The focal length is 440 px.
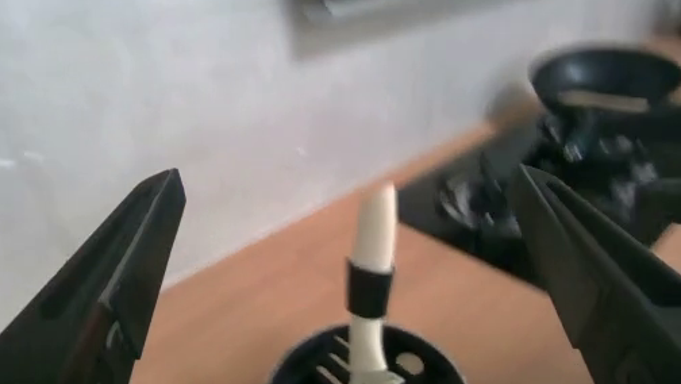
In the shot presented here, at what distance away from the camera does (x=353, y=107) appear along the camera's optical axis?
2.998 ft

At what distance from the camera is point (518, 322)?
623 mm

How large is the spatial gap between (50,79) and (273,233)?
44.5 centimetres

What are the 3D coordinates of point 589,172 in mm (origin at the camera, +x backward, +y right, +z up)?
(-874, 480, 38)

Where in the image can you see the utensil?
(372, 262)

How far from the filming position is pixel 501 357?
571 millimetres

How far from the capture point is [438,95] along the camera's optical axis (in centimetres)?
109.6

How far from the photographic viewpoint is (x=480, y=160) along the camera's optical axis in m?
0.982

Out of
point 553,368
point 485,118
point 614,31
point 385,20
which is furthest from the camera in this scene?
point 614,31

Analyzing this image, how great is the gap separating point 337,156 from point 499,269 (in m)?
0.394

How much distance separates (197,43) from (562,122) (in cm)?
75.0

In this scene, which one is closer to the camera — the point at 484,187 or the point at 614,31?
the point at 484,187

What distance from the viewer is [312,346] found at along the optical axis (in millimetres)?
335

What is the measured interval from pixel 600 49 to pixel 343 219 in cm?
73.3

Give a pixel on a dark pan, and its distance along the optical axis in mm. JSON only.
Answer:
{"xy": [608, 80], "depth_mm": 1039}

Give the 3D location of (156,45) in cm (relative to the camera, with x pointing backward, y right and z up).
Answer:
(-60.1, -25.8, 20.5)

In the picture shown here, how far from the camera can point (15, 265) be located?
572 mm

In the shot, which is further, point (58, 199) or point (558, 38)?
point (558, 38)

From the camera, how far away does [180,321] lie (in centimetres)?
63.9
